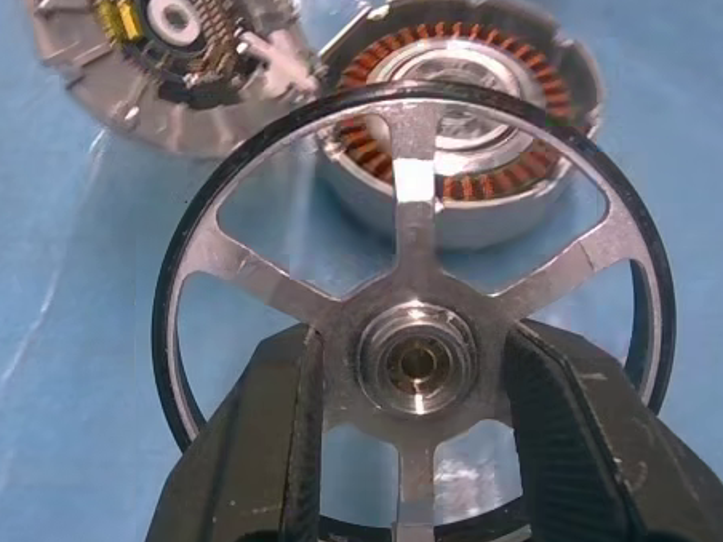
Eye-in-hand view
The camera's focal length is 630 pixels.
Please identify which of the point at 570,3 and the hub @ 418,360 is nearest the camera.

hub @ 418,360

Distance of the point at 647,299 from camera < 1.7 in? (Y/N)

N

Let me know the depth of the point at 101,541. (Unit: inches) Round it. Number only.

7

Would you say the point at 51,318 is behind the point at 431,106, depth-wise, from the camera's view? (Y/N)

Y

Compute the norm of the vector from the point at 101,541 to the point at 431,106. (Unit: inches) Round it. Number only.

6

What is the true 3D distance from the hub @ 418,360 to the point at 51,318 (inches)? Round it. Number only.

6

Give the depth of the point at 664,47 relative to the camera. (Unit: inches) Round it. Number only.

10

